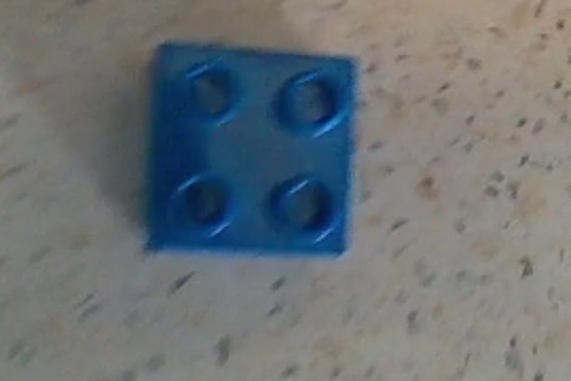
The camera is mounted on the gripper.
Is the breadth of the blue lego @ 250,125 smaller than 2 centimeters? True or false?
False.
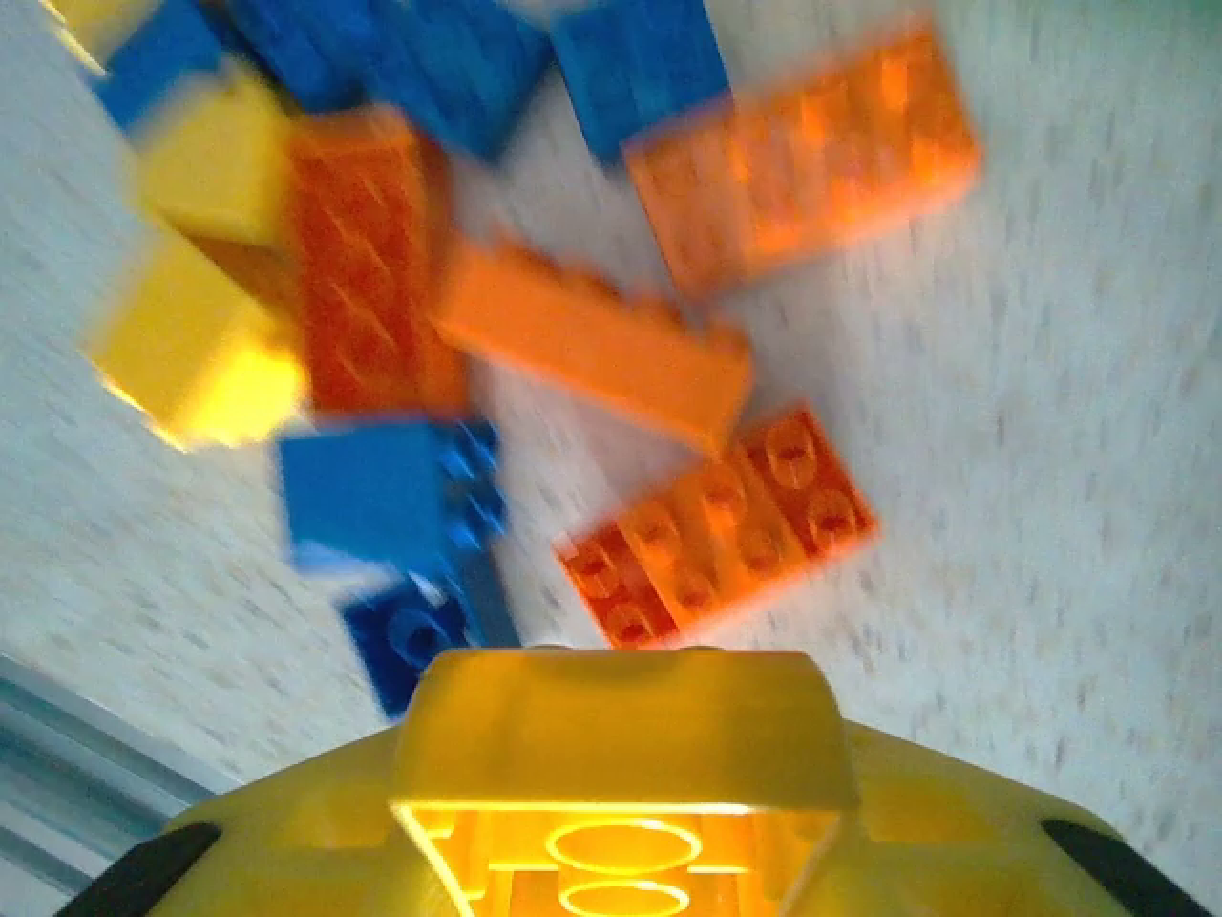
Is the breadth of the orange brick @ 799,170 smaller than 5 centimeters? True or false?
True.
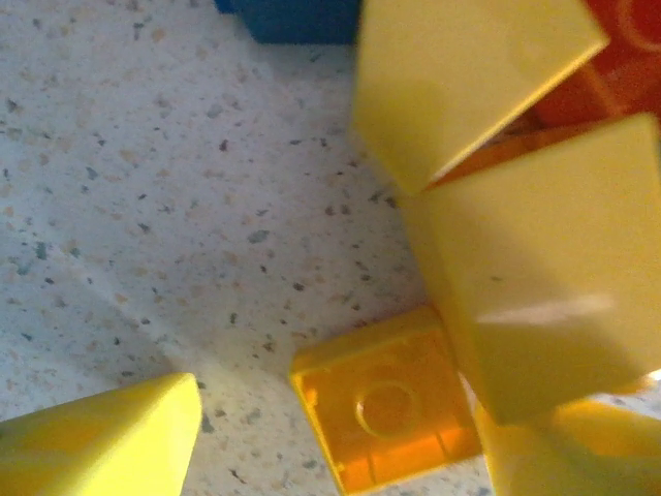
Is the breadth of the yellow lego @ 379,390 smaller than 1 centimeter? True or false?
False.
